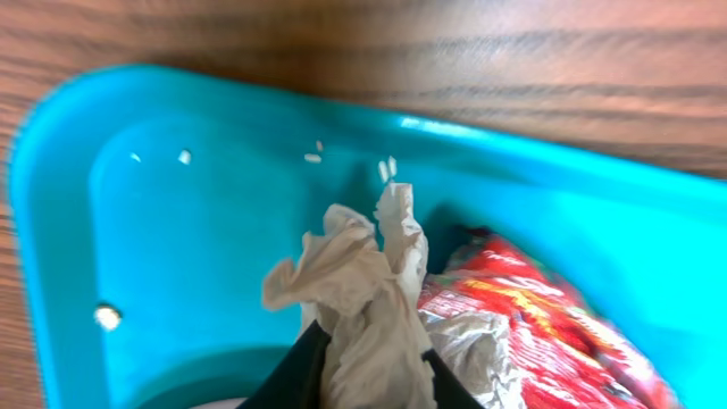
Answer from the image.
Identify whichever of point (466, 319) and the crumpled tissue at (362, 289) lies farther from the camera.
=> Point (466, 319).
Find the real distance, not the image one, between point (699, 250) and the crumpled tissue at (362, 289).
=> Roughly 12.2 centimetres.
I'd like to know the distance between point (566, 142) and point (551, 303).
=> Roughly 5.1 centimetres.
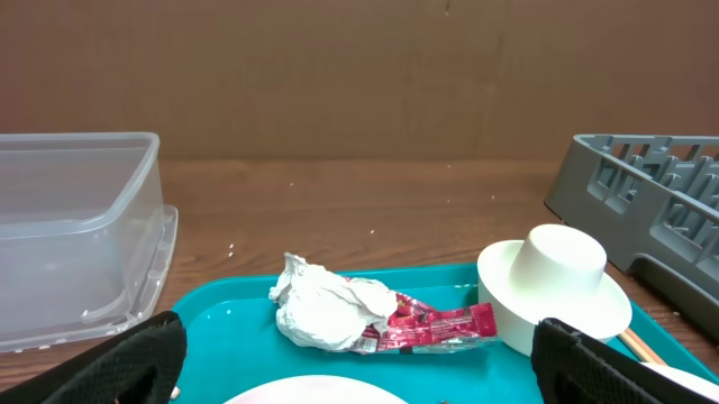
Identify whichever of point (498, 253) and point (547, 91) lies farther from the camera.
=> Point (547, 91).
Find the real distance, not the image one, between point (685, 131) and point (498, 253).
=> Roughly 67.6 centimetres.
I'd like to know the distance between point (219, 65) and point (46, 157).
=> Roughly 24.6 centimetres.
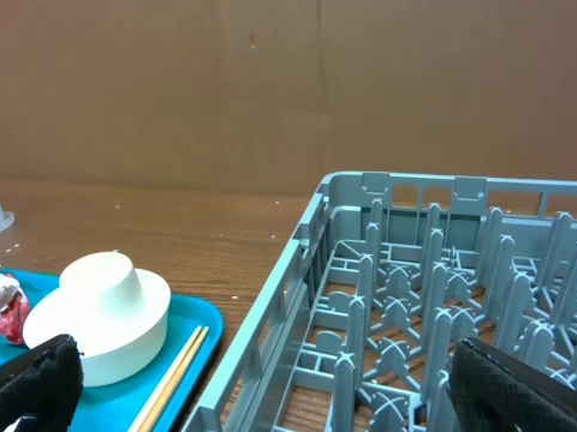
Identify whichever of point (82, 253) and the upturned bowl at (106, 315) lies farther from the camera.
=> Point (82, 253).
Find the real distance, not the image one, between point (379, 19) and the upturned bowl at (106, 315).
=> Roughly 47.8 centimetres.
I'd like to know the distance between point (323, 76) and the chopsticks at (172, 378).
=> Roughly 44.3 centimetres.
